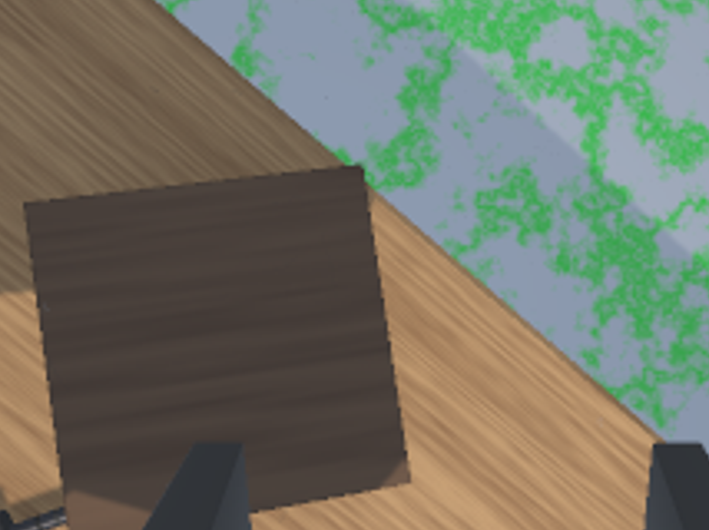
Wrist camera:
Query: What's the z-distance of the cube @ (217, 342) from the camera? Answer in cm. A rough figure will do. Say it as you would aloud.
Result: Fifteen centimetres.
Query: How far off is pixel (376, 183) from whoever took this picture? Answer in cm. A rough figure will do. Say it as you would aloud.
Result: Ninety-three centimetres.
Query: Looking at this photo, is pixel (177, 64) farther from the camera than pixel (369, 322)? Answer yes or no.
Result: Yes.
